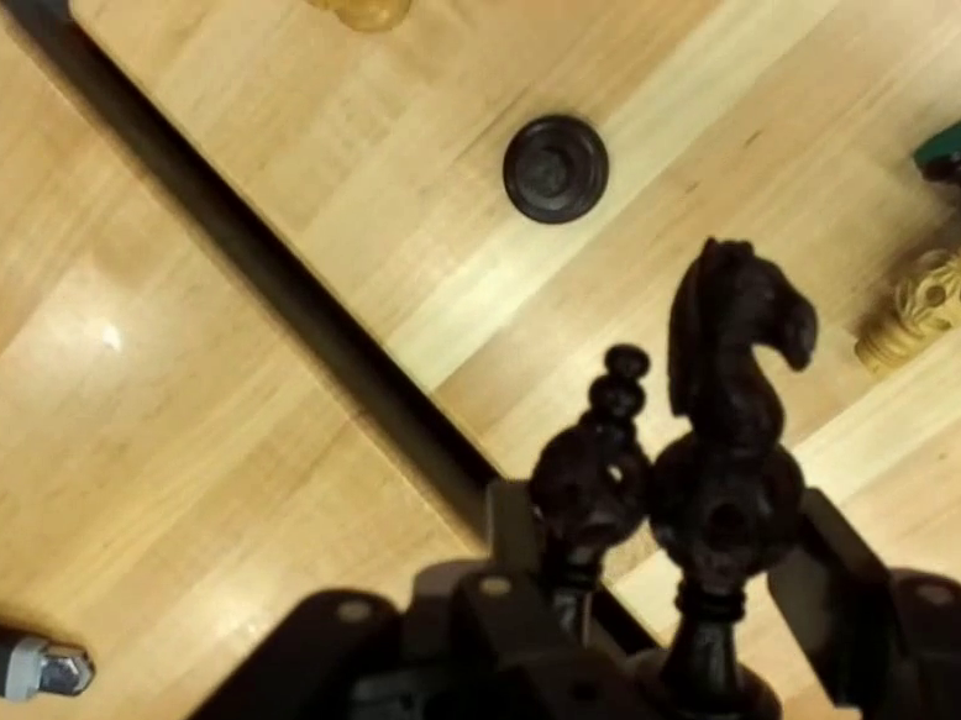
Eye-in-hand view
Would the dark pawn make it through a 9 cm-wide passage?
yes

Tell me which of the dark knight and the dark pawn is more distant from the lens.
The dark pawn.

